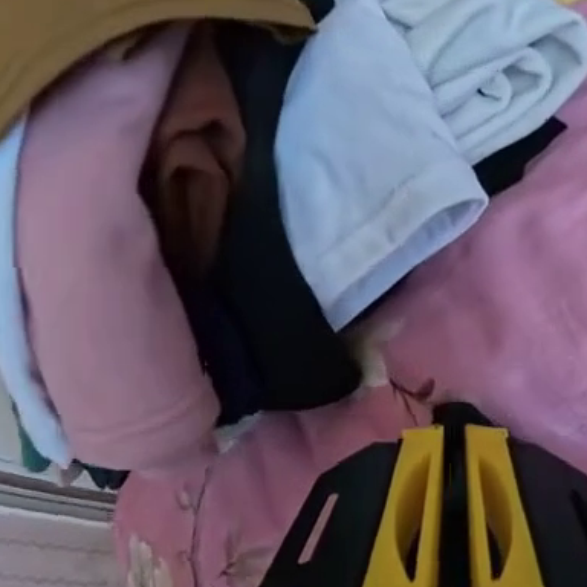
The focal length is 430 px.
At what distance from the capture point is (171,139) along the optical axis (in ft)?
0.583

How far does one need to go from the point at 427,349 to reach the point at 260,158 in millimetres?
119

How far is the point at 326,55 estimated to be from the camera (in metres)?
0.192

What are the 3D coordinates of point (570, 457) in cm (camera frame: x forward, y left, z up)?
(12.4, -9.9, -5.7)

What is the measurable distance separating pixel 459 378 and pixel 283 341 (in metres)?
0.083

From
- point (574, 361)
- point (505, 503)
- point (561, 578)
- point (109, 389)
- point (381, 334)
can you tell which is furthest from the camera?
point (381, 334)

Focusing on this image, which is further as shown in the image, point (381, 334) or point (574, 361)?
point (381, 334)

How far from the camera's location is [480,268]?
0.197 metres

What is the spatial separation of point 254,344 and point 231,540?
14.8 cm

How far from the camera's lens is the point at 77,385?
18.1 centimetres

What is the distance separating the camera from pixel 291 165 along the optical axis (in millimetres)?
202

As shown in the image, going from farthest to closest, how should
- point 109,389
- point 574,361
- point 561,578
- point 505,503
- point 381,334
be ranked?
1. point 381,334
2. point 109,389
3. point 574,361
4. point 505,503
5. point 561,578

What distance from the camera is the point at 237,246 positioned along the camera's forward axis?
7.93 inches

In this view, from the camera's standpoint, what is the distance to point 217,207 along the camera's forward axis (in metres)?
0.195

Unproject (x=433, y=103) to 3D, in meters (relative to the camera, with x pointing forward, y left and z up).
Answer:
(0.164, -0.049, 0.078)

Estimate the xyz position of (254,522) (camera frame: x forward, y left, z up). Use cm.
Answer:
(25.1, 3.2, -13.9)

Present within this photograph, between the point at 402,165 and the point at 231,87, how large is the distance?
92 millimetres

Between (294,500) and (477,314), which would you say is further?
(294,500)

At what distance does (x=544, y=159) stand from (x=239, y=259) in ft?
0.534

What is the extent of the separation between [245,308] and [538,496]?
0.154 metres

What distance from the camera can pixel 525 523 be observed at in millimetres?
66

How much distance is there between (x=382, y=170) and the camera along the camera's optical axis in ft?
0.556
